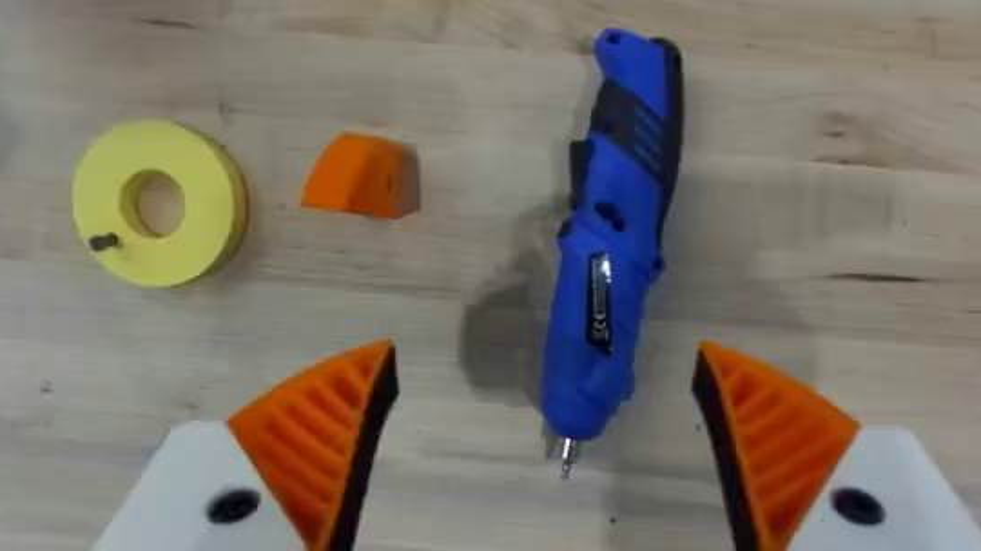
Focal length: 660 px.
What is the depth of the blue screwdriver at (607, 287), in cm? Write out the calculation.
Real size: about 20.1 cm
Opposite edges: (588, 440), (639, 37)
Apparent size = sqrt((639 - 588)^2 + (440 - 37)^2) = 406 px
Distance from the camera = focal length * real size / apparent size = 660 * 20.1 / 406 = 32.7 cm
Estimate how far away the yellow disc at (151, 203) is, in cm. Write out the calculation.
Real size: about 9.2 cm
Opposite edges: (73, 203), (245, 203)
Apparent size = 245 - 73 = 172 px
Distance from the camera = focal length * real size / apparent size = 660 * 9.2 / 172 = 35.3 cm
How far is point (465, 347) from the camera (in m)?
0.375
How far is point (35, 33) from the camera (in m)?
0.364
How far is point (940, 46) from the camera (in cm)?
34.7
